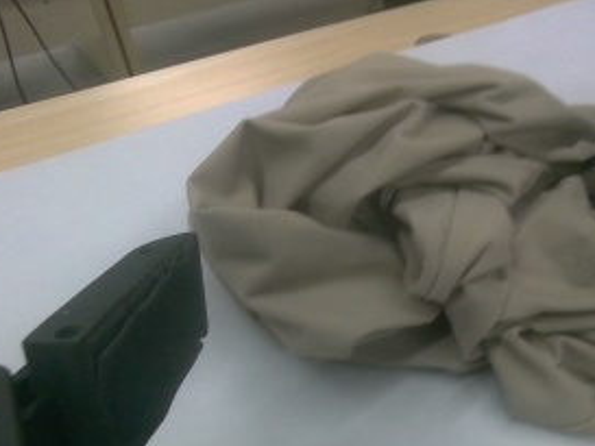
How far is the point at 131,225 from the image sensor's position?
0.242 metres

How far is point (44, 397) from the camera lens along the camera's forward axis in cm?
6.6

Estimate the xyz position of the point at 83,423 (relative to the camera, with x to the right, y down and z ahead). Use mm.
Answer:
(-28, 27, 67)

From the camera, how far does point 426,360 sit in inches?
6.89

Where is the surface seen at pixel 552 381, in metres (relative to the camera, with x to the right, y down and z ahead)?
(0.089, 0.056, 0.155)

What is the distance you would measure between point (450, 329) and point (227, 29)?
1662mm

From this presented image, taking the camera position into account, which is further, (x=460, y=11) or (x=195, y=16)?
(x=195, y=16)

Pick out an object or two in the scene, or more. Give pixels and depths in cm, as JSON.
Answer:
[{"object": "cloth", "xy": [421, 233], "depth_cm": 15.1}]

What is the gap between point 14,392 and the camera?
6.3 centimetres

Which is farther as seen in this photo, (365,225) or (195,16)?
(195,16)

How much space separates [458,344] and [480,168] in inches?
2.48

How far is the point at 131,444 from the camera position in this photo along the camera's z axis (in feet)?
0.238

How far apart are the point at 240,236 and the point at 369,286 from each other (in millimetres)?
47

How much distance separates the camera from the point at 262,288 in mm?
161

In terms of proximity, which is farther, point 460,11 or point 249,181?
point 460,11

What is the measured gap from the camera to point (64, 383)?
0.213ft

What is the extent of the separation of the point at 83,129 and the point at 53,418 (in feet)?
0.979

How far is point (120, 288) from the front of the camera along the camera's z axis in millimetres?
77
